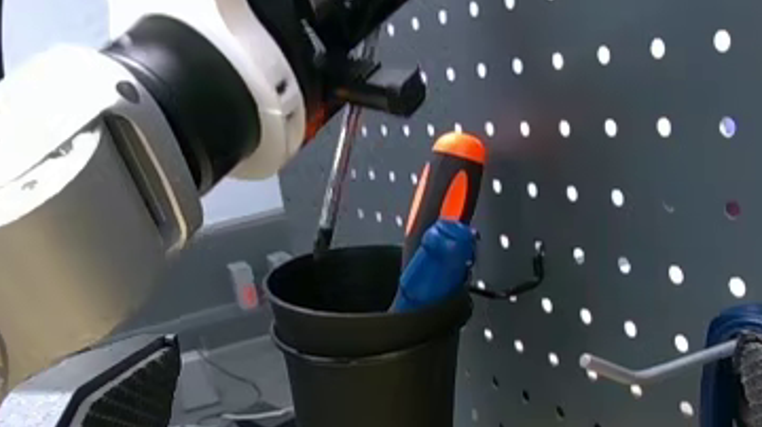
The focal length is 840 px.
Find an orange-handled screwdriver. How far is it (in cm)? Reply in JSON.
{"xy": [451, 178], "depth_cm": 29.8}
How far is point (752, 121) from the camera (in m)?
0.22
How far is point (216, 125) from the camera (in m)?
0.22
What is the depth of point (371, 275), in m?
0.34
